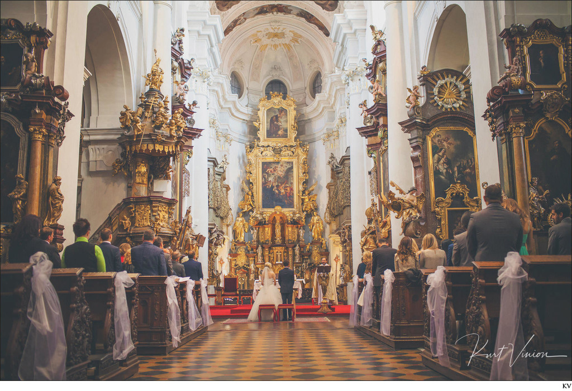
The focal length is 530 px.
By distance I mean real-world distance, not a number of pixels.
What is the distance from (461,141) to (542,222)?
11.7ft

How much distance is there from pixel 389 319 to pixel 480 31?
4.25 m

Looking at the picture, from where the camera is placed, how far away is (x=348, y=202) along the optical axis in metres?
20.8

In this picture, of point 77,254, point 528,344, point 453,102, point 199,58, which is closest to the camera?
point 528,344

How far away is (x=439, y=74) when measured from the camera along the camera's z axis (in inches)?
400

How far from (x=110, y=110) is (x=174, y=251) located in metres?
3.75

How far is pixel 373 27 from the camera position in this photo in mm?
13164

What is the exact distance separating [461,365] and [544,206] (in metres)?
3.21

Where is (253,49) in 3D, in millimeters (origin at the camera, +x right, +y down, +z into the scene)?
(-1750, -7944, 28969)

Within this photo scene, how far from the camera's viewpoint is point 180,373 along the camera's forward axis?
4.88 m

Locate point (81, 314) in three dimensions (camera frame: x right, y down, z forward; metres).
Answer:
(-1.57, 0.92, 4.09)

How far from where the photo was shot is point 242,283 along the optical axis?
25.4 meters

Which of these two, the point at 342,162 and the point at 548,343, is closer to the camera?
the point at 548,343

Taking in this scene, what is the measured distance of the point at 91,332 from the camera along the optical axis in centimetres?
463

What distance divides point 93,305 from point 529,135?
18.0 ft

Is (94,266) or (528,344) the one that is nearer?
(528,344)

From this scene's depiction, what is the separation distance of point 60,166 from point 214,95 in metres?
17.2

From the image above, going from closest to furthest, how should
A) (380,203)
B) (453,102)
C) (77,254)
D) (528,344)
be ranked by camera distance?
1. (528,344)
2. (77,254)
3. (453,102)
4. (380,203)

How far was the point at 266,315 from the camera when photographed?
39.4 ft

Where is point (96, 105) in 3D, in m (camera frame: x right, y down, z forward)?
(-4.23, -2.01, 11.88)

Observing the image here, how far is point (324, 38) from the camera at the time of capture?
87.4ft

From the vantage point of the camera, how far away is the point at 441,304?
4.61 meters

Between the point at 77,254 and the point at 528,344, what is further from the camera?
the point at 77,254
